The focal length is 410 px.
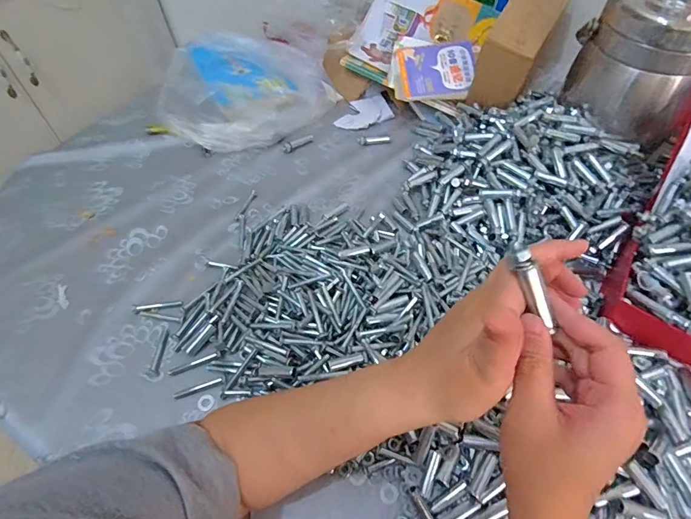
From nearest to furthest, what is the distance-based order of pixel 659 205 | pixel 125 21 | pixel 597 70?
1. pixel 659 205
2. pixel 597 70
3. pixel 125 21

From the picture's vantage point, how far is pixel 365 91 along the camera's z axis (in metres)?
0.73

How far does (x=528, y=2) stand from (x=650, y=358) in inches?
19.76

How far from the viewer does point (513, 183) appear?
54.1 cm

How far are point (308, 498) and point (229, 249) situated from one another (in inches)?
12.23

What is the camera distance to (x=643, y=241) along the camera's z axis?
42.9cm

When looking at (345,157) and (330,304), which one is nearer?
(330,304)

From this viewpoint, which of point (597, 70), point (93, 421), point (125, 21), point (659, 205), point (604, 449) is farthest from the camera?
point (125, 21)

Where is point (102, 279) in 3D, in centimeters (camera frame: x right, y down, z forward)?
(-30.7, 2.6, 51.1)

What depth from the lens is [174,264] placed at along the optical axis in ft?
1.71

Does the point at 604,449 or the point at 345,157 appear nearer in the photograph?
the point at 604,449

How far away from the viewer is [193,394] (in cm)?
42.0

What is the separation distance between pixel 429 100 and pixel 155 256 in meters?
0.48

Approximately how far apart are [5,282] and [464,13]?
81.4cm

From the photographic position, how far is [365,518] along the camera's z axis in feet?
1.17

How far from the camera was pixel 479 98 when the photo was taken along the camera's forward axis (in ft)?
2.10

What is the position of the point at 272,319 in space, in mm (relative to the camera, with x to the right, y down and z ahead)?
(-83, 68, 460)

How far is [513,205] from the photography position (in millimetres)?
526

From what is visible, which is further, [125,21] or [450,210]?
[125,21]

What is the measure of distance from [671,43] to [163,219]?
0.68 meters

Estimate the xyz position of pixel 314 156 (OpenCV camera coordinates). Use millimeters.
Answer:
(-49, -165, 648)

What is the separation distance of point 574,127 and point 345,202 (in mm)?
322

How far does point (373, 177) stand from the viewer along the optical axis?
0.62 metres
